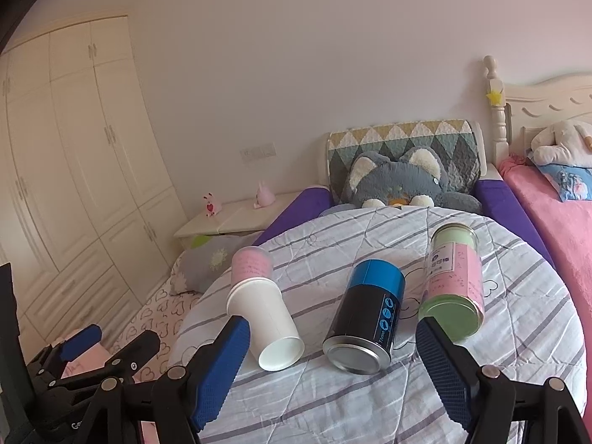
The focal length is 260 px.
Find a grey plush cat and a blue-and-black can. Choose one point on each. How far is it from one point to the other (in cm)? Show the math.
Grey plush cat: pixel (377, 181), depth ≈ 96.8 cm
Blue-and-black can: pixel (358, 341), depth ≈ 21.0 cm
Offset across the image ≈ 38.2 cm
Depth offset = 96.8 − 21.0 = 75.8 cm
Total distance = √(offset across the image² + depth offset²) = √(38.2² + 75.8²) = 84.9 cm
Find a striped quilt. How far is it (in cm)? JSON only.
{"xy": [307, 436], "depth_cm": 19.1}
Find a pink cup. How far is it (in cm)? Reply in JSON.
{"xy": [251, 261], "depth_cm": 36.7}
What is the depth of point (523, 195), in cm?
74.0
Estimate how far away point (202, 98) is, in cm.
131.5
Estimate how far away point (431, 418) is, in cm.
17.7
